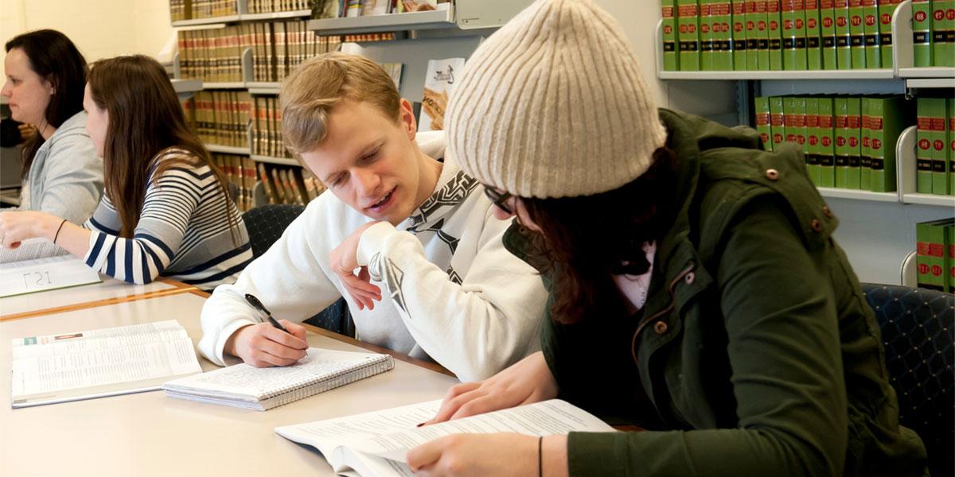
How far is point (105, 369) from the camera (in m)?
1.526
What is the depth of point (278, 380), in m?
1.347
